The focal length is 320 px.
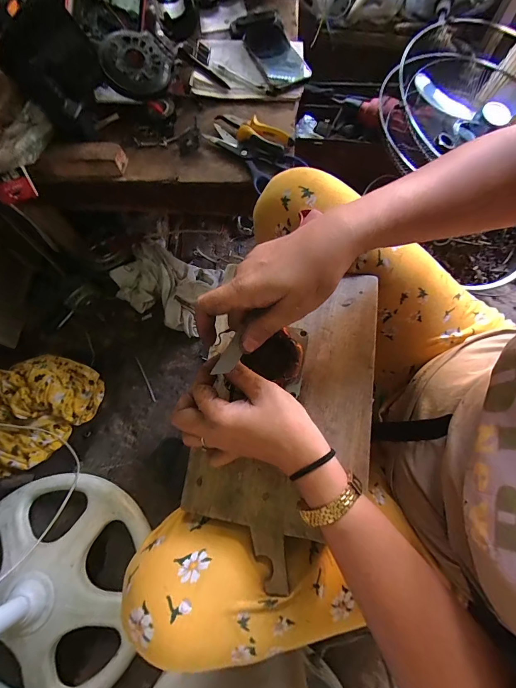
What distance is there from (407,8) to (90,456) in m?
1.359

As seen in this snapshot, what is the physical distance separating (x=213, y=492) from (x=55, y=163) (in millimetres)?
586

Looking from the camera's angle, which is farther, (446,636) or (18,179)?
(18,179)

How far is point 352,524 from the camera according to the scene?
247 mm

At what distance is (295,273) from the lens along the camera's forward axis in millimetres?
235

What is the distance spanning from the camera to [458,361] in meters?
0.375

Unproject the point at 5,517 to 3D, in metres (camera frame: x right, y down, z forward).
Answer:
(-0.540, 0.370, 0.691)

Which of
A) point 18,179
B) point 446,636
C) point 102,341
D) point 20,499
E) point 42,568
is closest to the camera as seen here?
point 446,636

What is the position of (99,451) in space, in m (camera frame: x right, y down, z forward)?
(-0.370, 0.251, 0.754)

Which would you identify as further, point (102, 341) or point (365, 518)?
point (102, 341)

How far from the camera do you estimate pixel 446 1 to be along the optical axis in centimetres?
75.2

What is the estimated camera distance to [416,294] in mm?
390

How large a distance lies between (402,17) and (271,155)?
0.677m

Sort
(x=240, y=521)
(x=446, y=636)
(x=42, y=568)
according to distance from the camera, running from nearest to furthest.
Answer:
(x=446, y=636) → (x=240, y=521) → (x=42, y=568)

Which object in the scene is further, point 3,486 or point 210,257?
point 210,257

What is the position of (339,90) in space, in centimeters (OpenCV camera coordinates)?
(22.7, -70.0, 89.4)

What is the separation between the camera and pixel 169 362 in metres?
0.800

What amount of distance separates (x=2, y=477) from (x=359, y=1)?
1.416 meters

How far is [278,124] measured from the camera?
61.0cm

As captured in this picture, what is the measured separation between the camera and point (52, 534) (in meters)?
0.664

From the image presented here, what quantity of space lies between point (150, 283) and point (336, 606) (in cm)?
75.0

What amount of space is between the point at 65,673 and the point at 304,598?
65.3 cm

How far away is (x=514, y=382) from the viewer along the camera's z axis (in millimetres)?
227
